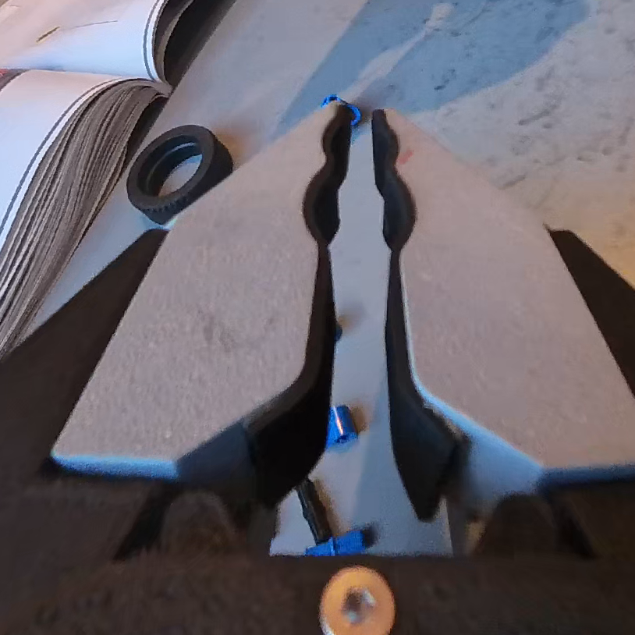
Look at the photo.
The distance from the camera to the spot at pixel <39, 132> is 262 mm.
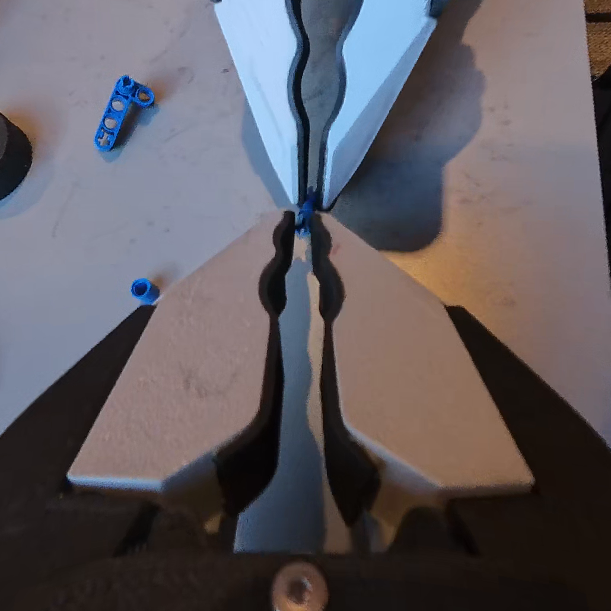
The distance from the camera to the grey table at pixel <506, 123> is 172 mm.
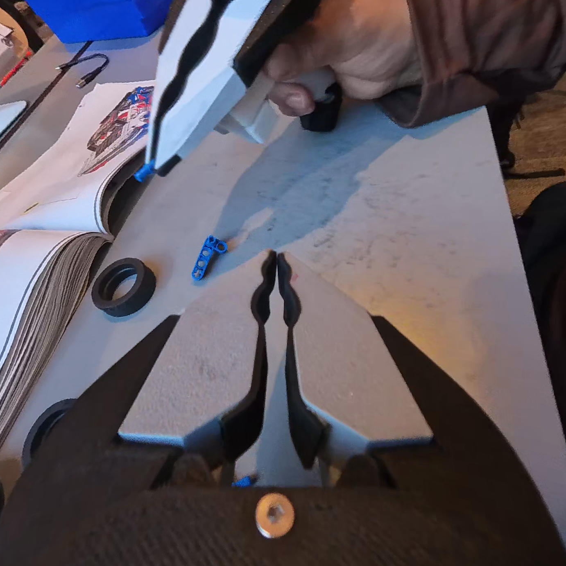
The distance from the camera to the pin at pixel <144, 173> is 178 mm.
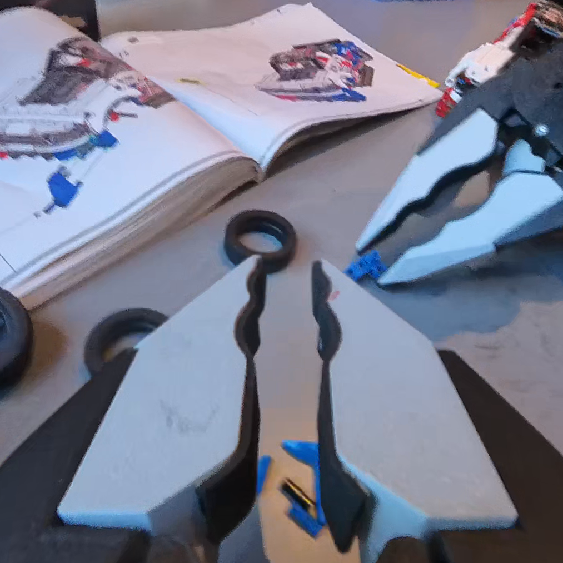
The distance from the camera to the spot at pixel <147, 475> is 68 mm.
